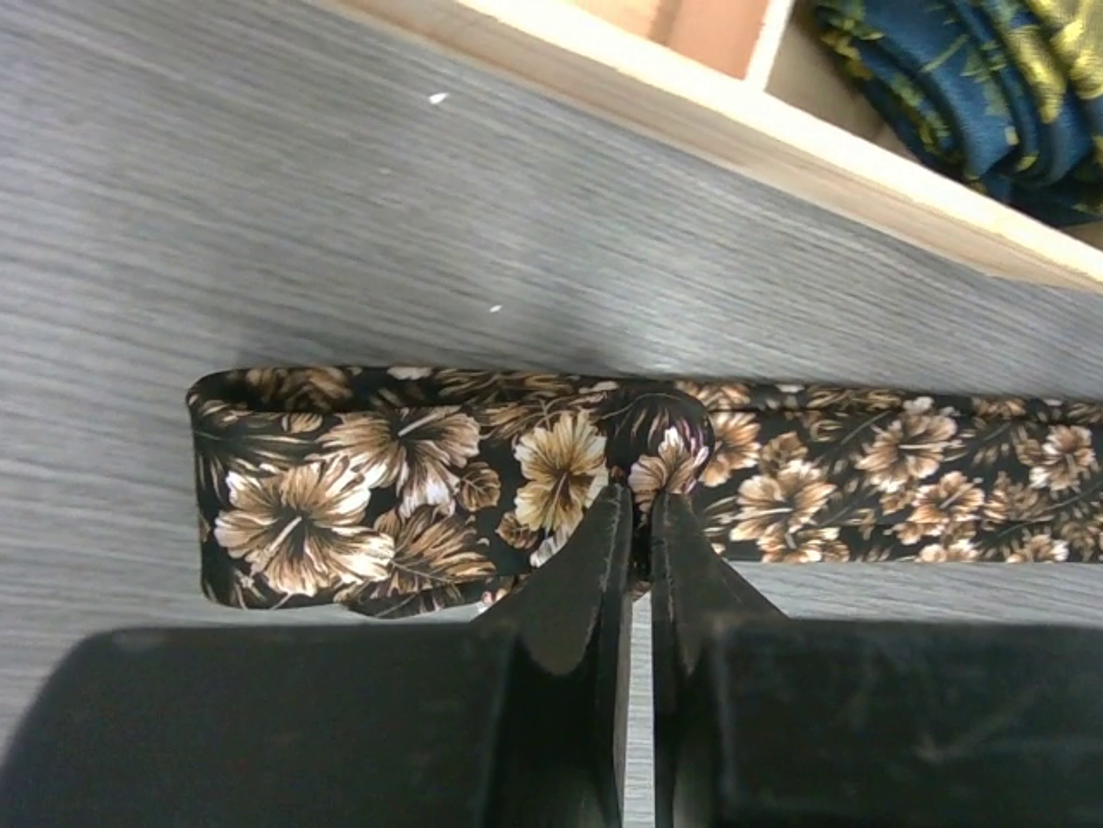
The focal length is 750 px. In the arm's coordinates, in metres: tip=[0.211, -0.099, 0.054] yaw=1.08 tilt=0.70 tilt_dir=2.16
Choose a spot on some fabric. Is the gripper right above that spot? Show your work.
Fabric: at (1083, 104)
Going straight down, the gripper lands at: (575, 447)
Error right in the image ≈ 0.072 m
Error up in the image ≈ 0.076 m
Image right, in the arm's axes = (cos(yaw), sin(yaw)) = (cos(1.08), sin(1.08)) = (0.471, 0.882)
Image up, in the arm's axes = (-sin(yaw), cos(yaw)) = (-0.882, 0.471)
Move = error right × image right + error up × image up = 0.072 × (0.471, 0.882) + 0.076 × (-0.882, 0.471) = (-0.033, 0.099) m
New position = tip + move = (0.211, -0.099) + (-0.033, 0.099) = (0.178, 0.000) m
Length of the move = √((-0.033)² + 0.099²) = 0.104 m
Lined up (within 0.02 m)? 0.104 ≥ 0.02, so no
